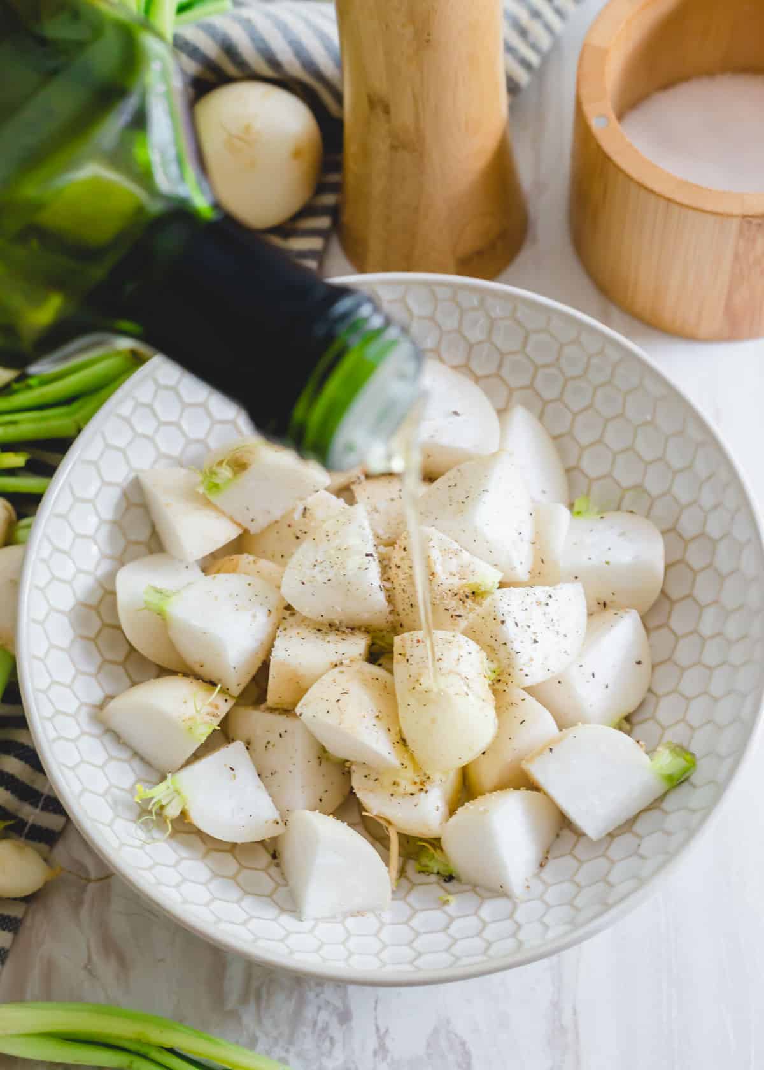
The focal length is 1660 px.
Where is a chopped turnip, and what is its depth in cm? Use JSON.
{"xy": [605, 776], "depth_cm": 52.9}
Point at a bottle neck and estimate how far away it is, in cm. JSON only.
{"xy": [268, 337], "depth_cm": 37.2}
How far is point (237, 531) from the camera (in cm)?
58.4
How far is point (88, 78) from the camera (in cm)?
40.9
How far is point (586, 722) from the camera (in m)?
0.554
